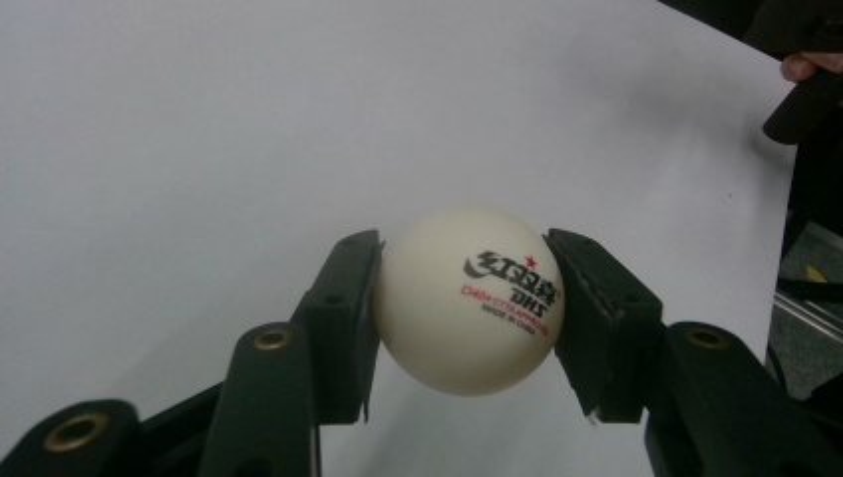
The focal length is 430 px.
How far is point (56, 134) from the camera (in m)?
0.189
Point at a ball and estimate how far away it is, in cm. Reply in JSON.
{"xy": [470, 299], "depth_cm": 7.0}
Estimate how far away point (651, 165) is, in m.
0.266
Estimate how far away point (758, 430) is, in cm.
4.6
